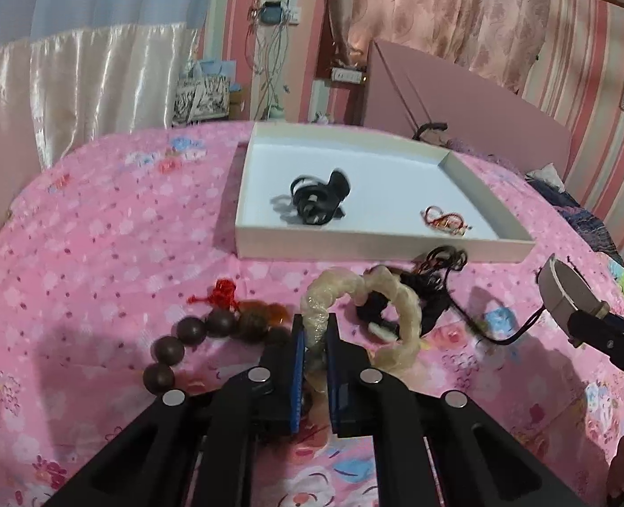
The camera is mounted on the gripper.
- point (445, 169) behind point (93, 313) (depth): 270 mm
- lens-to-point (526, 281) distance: 242 mm
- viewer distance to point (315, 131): 375 mm
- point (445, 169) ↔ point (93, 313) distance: 507 mm
